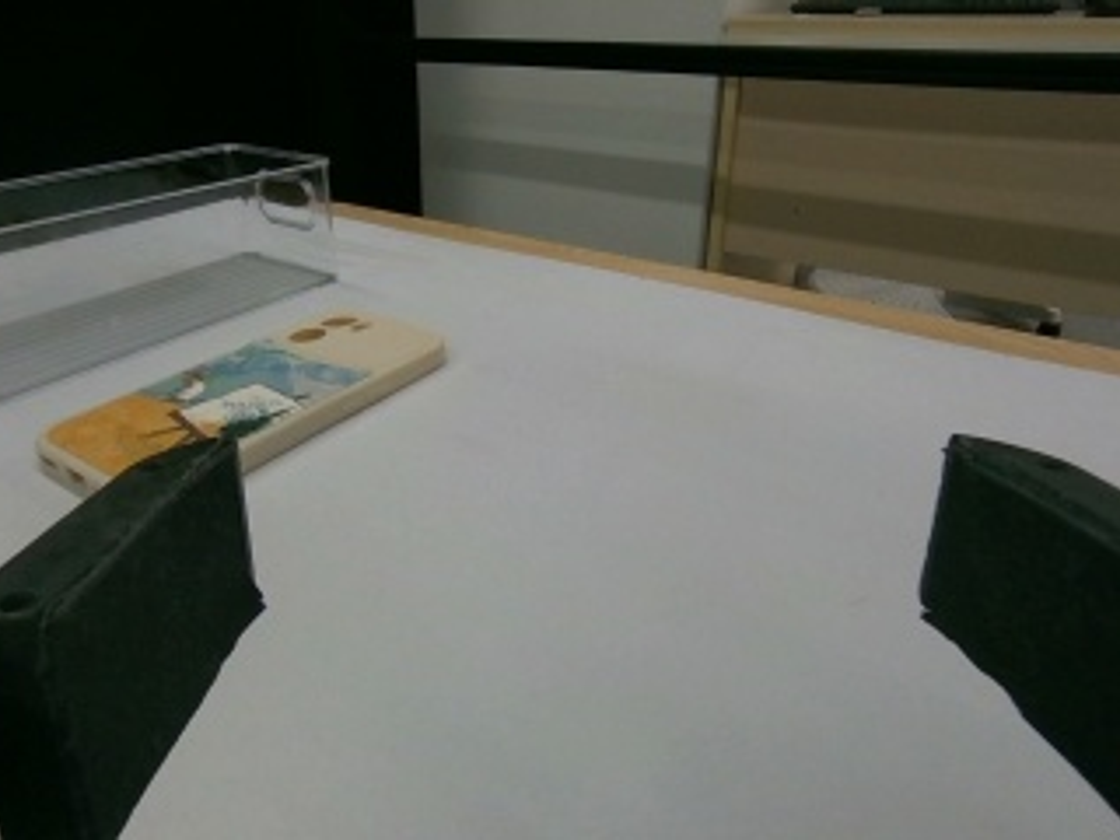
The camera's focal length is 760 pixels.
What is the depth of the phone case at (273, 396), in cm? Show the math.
True span ≈ 17.0 cm
Opposite edges: (65, 482), (431, 332)
Apparent span = sqrt((431 - 65)^2 + (482 - 332)^2) = 396 px
Depth = focal length * true span / apparent span = 760 * 17.0 / 396 = 32.6 cm
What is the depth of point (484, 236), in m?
0.600
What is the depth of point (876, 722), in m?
0.185
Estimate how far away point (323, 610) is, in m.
0.225
